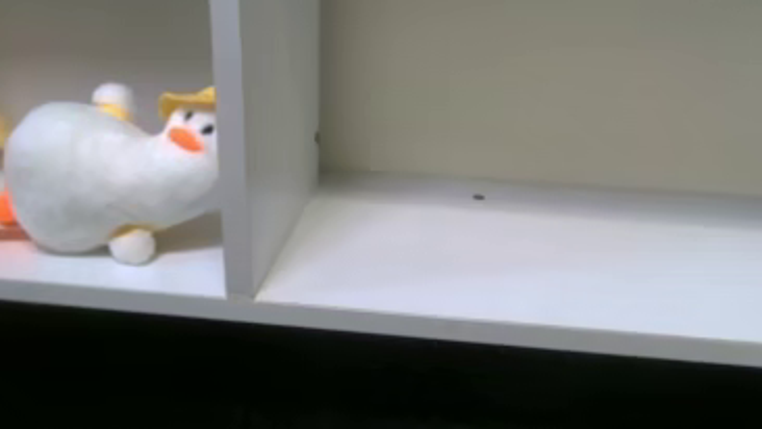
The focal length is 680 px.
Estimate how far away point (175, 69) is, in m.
0.44
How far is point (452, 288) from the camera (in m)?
0.34
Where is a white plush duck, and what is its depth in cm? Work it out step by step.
Location: (109, 184)
Edge pixels: (62, 250), (68, 102)
Apparent size = sqrt((68 - 62)^2 + (250 - 102)^2) = 148 px
Real size ≈ 7.4 cm
Depth = focal length * real size / apparent size = 680 * 7.4 / 148 = 34.0 cm
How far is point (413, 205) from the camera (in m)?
0.44
